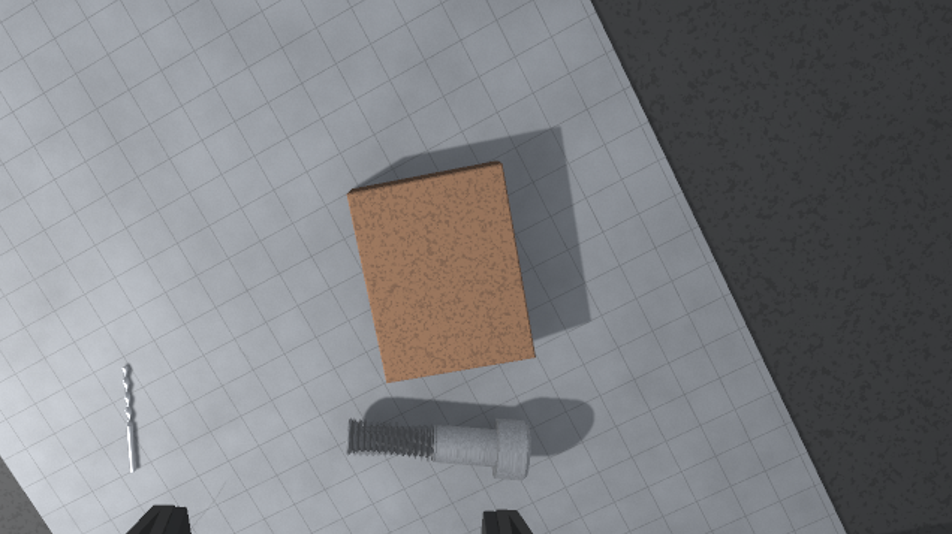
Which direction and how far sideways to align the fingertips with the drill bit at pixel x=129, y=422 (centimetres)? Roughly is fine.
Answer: Left by 14 cm.
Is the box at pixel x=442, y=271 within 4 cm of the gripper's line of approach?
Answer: Nope.
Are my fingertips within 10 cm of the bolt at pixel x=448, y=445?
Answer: Nope.
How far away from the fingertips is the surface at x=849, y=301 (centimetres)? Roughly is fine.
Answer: Approx. 36 cm.
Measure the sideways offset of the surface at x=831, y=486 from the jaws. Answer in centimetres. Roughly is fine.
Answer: Right by 25 cm.
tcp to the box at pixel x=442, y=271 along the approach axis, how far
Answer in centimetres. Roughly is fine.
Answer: Approx. 22 cm.
